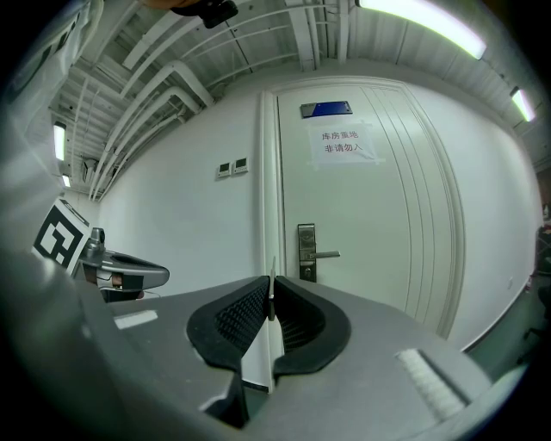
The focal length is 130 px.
Input: Between point (383, 231) and point (343, 301), how far is it?
A. 26.3 centimetres
B. 55.2 centimetres
Output: B.
Input: Between the lock plate seen at (306, 251) and point (204, 171), how far is it?
A. 229.7 centimetres
B. 131.6 centimetres
C. 75.4 centimetres
D. 400.8 centimetres
Output: C.
Input: Between point (302, 185) and point (280, 205), how far is it?
A. 13.2 centimetres
B. 19.3 centimetres
Output: A.
